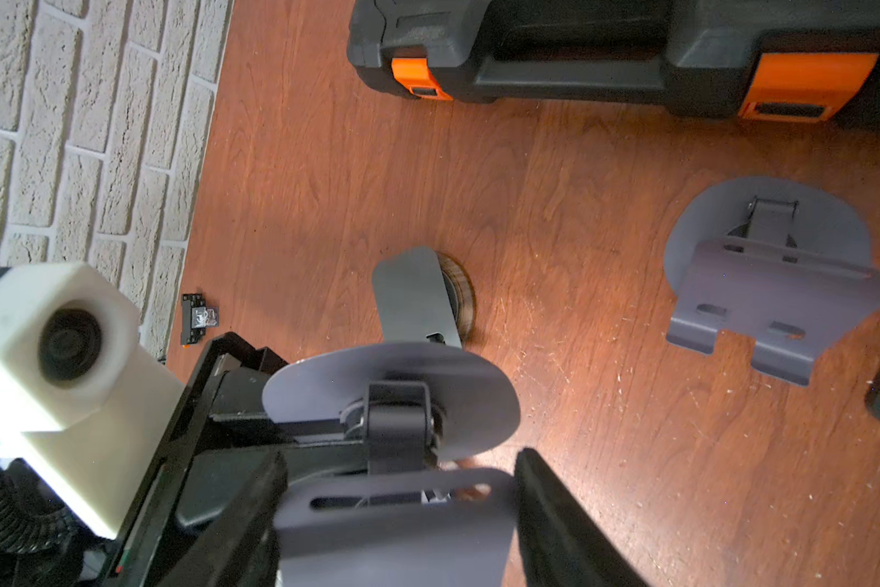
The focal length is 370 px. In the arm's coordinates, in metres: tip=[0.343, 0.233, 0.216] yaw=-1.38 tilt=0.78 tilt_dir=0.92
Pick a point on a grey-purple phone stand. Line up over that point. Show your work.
Grey-purple phone stand: at (768, 249)
Going straight down, the gripper lands at: (405, 472)
Error right in the picture ≈ 0.095 m
Error up in the picture ≈ 0.061 m
Picture right, in the arm's axes = (cos(yaw), sin(yaw)) = (cos(-1.38), sin(-1.38)) = (0.190, -0.982)
Picture up, in the arm's axes = (-sin(yaw), cos(yaw)) = (0.982, 0.190)
Move = error right * picture right + error up * picture up = 0.095 * (0.190, -0.982) + 0.061 * (0.982, 0.190) = (0.078, -0.082) m
Target = tip + move = (0.343, 0.233) + (0.078, -0.082) = (0.421, 0.151) m
Distance to move = sqrt(0.078^2 + (-0.082)^2) = 0.113 m
Lined up before moving (within 0.02 m)? 0.113 >= 0.02, so no
